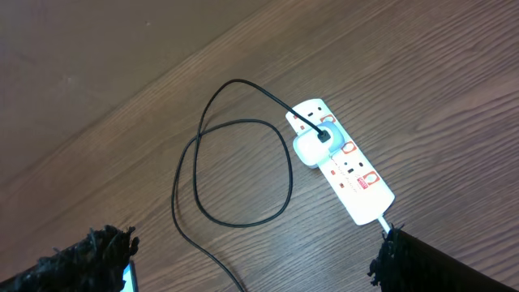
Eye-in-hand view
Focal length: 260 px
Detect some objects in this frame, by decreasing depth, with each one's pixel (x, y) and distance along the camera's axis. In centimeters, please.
1. white power plug: [308, 147], 38.0 cm
2. white power strip: [365, 195], 36.4 cm

